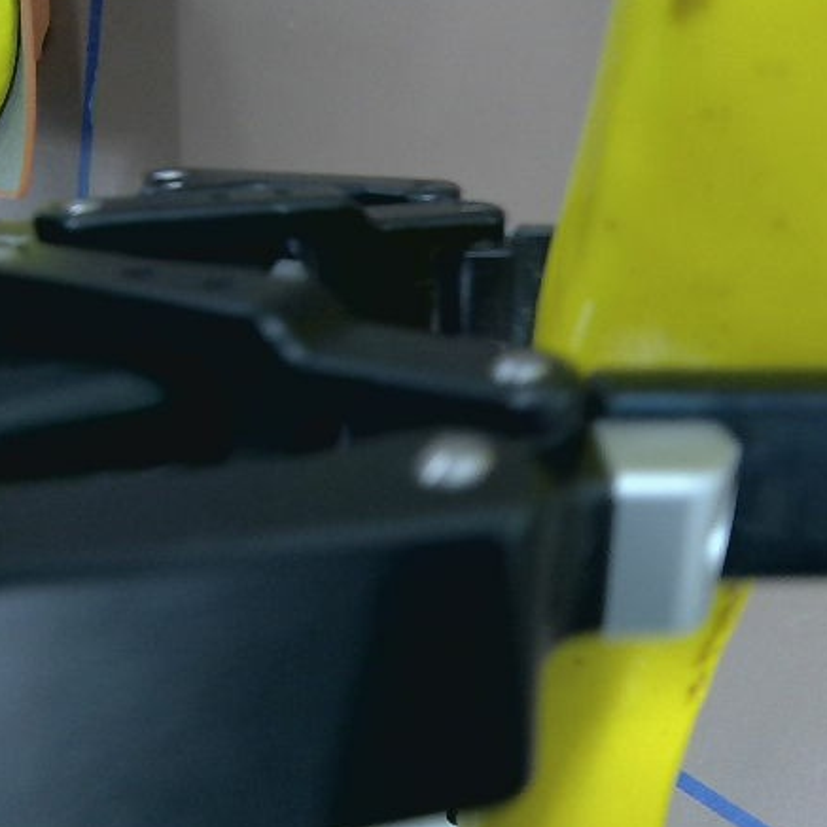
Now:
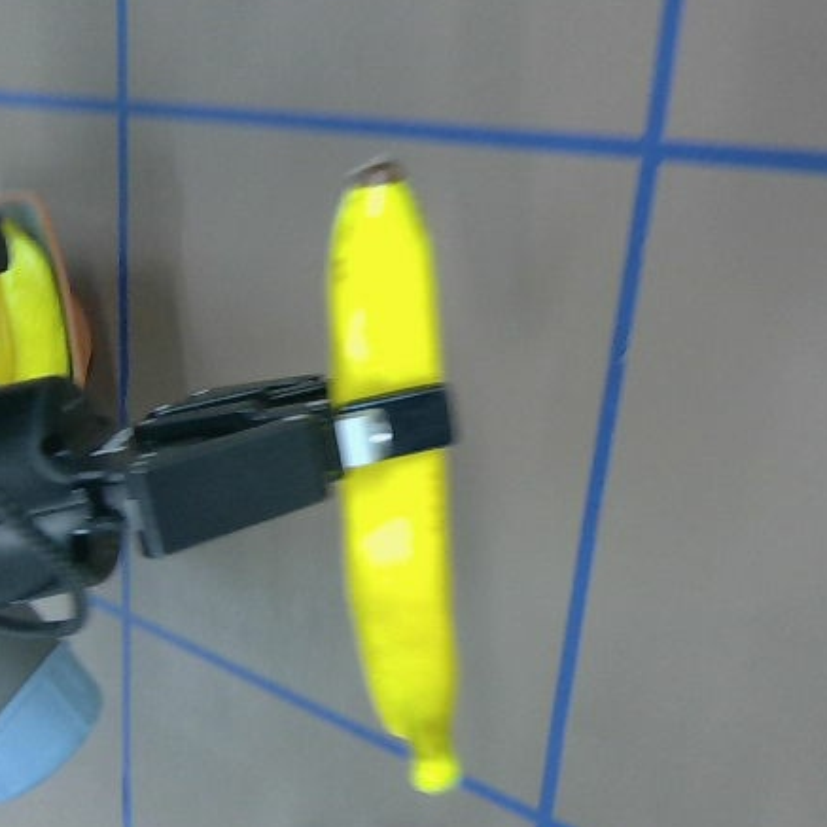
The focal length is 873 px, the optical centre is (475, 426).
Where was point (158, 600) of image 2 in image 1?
hidden
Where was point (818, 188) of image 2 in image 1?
out of view
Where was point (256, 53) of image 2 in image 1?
out of view
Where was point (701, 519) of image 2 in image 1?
out of view
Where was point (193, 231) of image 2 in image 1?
out of view
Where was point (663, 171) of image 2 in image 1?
out of view
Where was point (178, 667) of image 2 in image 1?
hidden
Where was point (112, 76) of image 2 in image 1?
out of view
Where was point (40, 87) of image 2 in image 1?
out of view
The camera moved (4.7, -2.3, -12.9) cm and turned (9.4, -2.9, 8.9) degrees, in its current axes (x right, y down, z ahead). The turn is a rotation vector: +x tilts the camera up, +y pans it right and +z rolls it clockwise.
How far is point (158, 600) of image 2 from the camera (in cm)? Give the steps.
In image 1: hidden, so can't triangulate
Depth by eye ≈ 71.4 cm
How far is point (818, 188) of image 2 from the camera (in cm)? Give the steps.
In image 1: out of view, so can't triangulate
Depth by eye ≈ 38.9 cm
